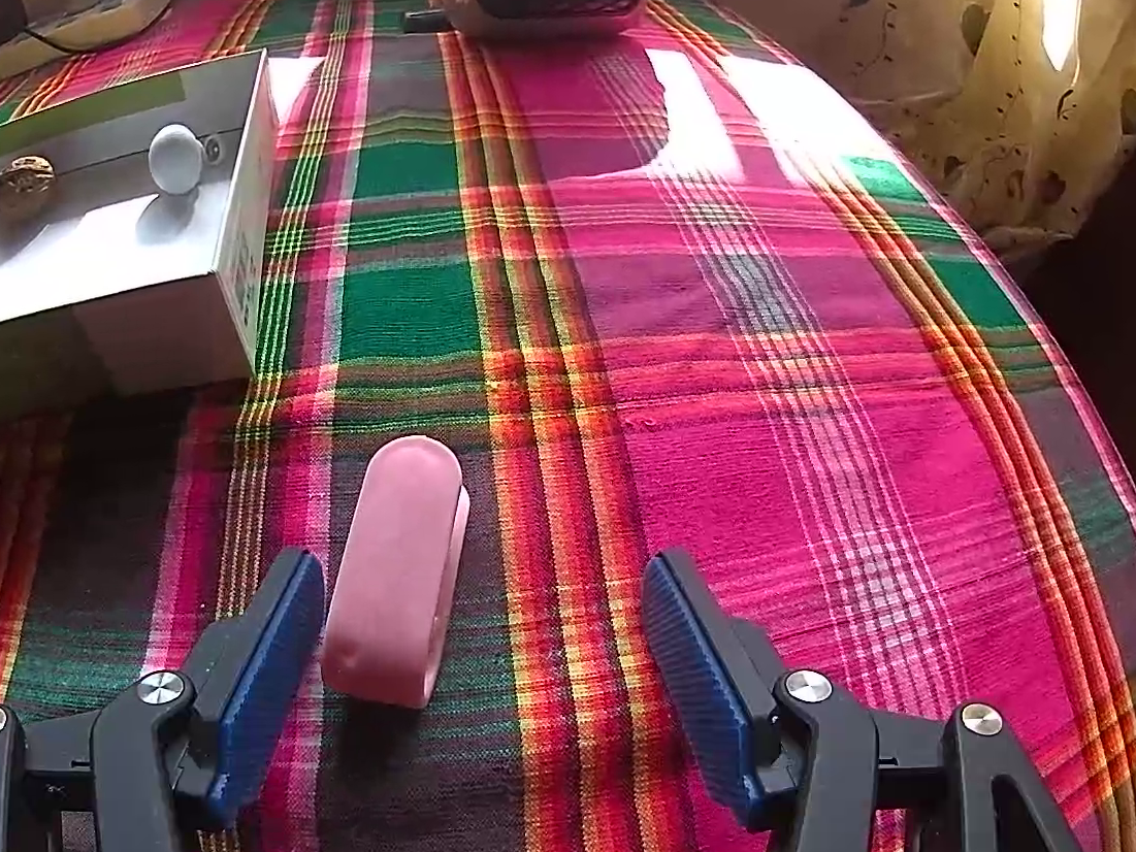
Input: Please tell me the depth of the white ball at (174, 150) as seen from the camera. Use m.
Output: Approximately 0.194 meters.
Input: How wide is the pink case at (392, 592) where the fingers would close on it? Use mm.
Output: That'd be about 19 millimeters.
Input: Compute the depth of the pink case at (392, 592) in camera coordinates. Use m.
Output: 0.102 meters from the camera.
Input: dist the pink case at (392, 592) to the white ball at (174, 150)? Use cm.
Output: Close to 17.8 centimeters.
